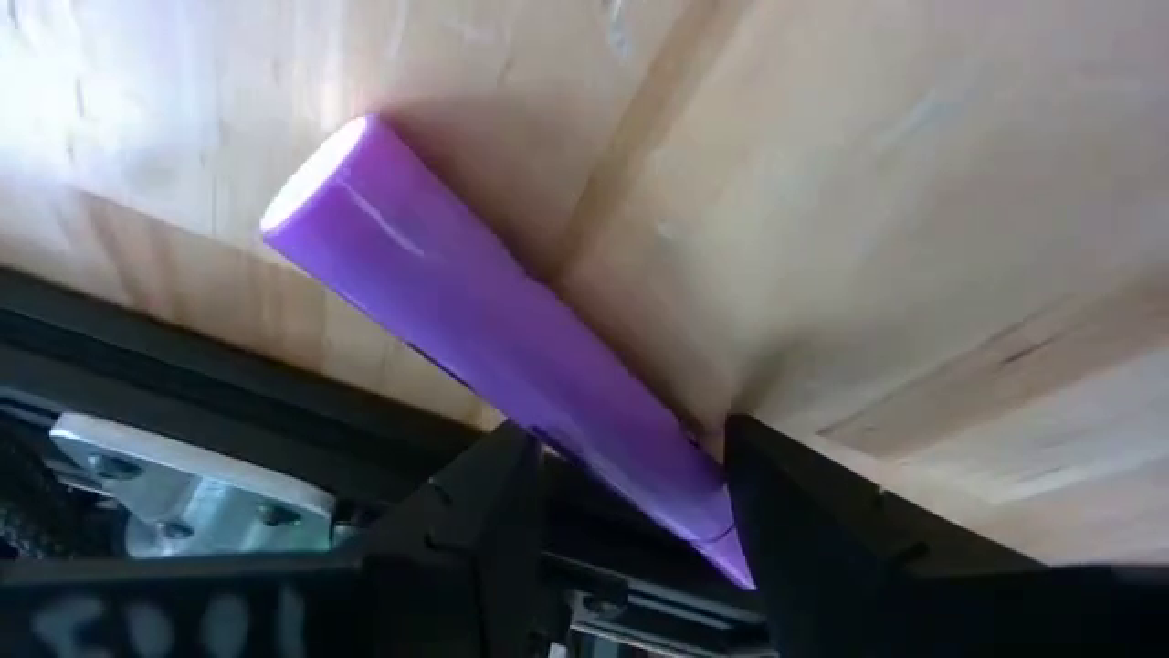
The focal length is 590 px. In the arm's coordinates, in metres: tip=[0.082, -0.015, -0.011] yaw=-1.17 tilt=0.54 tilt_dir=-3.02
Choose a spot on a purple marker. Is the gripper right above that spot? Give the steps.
Purple marker: pixel (484, 311)
Where the gripper would land: (644, 437)
Gap right in the picture ≈ -0.022 m
Gap up in the picture ≈ 0.041 m
Picture right, in the arm's axes = (cos(yaw), sin(yaw)) = (cos(-1.17), sin(-1.17)) = (0.390, -0.921)
Picture up, in the arm's axes = (-sin(yaw), cos(yaw)) = (0.921, 0.390)
Move = gap right × picture right + gap up × picture up = -0.022 × (0.390, -0.921) + 0.041 × (0.921, 0.390) = (0.029, 0.036) m
Target = tip + move = (0.082, -0.015) + (0.029, 0.036) = (0.111, 0.021) m
Distance to move = √(0.029² + 0.036²) = 0.046 m
Lined up (within 0.02 m)? 0.046 ≥ 0.02, so no
